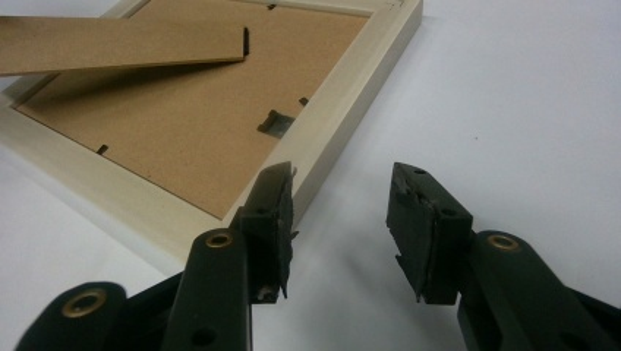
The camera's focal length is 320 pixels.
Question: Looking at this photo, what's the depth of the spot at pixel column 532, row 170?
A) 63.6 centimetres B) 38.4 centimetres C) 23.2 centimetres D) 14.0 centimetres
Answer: D

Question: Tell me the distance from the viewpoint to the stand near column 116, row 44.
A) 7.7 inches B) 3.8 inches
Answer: A

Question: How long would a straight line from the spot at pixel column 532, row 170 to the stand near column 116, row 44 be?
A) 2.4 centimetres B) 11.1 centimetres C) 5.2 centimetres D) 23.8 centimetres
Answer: D

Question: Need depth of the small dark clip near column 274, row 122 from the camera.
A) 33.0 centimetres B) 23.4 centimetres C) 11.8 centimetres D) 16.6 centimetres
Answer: D

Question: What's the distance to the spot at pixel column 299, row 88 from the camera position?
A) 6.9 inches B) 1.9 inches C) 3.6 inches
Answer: A

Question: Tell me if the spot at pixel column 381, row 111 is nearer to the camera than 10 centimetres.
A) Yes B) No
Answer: B

